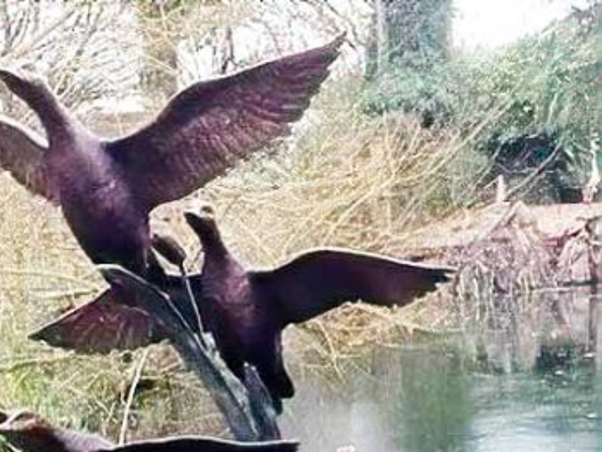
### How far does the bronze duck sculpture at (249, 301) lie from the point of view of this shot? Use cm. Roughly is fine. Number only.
276

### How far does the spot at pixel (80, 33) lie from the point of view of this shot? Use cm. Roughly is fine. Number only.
337

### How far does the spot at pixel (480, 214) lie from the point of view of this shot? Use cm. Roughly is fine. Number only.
323

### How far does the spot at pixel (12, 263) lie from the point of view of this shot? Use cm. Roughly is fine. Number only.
349

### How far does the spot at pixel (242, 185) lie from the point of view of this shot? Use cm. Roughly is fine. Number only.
331

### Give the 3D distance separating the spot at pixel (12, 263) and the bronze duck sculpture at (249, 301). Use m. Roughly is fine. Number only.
0.89

